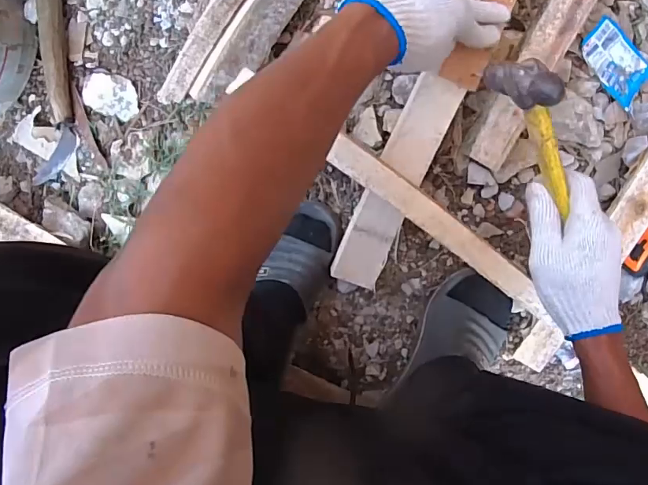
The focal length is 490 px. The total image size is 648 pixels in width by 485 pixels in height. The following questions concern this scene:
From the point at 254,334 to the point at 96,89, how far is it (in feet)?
1.174

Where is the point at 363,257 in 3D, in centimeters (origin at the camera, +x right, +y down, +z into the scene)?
(4.4, 1.7, 54.2)

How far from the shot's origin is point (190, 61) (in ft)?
1.570

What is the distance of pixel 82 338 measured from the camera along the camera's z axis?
0.157m

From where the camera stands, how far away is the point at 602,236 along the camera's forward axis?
1.116 feet

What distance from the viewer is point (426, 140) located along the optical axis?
0.498m

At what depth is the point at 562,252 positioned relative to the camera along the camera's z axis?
359 millimetres

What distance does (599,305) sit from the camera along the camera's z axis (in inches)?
13.68

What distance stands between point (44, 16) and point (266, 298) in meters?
0.450

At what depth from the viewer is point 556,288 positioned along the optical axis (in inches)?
14.25

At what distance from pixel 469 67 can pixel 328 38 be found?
23.2 cm

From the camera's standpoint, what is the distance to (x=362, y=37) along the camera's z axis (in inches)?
11.70

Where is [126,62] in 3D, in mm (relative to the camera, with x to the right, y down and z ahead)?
(-248, -223, 531)

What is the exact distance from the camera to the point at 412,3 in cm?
33.5

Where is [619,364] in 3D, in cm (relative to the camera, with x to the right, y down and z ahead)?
(24.3, 9.9, 33.9)
